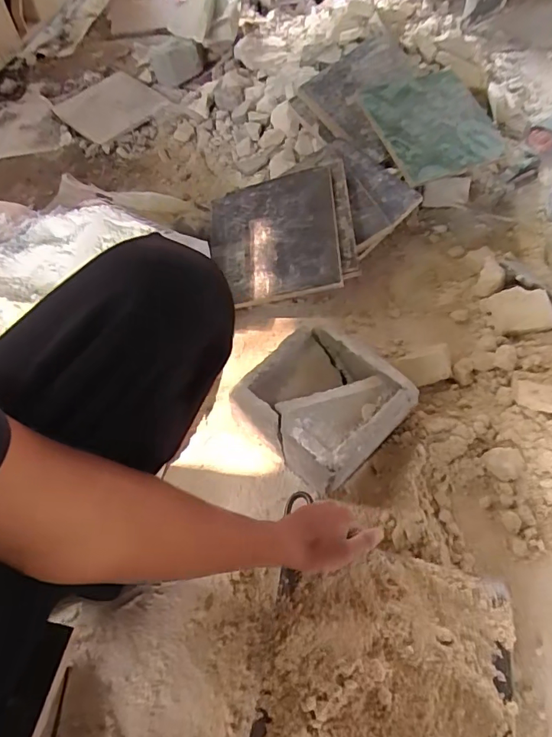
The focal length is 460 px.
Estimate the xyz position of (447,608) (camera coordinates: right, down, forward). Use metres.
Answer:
(0.181, 0.254, 0.486)

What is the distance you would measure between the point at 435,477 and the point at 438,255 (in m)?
0.498

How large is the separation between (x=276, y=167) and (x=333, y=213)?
294mm

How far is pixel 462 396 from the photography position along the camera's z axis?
741 mm

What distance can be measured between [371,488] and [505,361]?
12.23 inches

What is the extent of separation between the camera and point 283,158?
1070 millimetres

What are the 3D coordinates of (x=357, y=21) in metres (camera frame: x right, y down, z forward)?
(0.206, -0.872, 1.157)

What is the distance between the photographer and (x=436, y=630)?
475 millimetres

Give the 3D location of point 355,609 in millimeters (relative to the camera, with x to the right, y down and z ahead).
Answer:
(85, 258, 493)

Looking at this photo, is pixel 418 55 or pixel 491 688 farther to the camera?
pixel 418 55

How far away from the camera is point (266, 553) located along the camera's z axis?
447 mm

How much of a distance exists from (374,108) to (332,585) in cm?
91.7

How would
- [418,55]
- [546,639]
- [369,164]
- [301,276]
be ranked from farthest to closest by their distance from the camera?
[418,55], [369,164], [301,276], [546,639]

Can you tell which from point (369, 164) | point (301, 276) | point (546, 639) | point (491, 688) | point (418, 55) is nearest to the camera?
point (491, 688)

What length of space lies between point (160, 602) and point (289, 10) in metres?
1.867

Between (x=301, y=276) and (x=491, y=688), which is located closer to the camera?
(x=491, y=688)

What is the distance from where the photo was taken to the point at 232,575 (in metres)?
0.621

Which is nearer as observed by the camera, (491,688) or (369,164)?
(491,688)

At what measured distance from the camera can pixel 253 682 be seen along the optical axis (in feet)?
1.854

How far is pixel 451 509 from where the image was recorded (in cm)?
65.4

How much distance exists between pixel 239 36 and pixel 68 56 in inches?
21.39

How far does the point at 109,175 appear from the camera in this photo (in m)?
1.085

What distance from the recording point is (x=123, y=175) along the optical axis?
108.6 centimetres
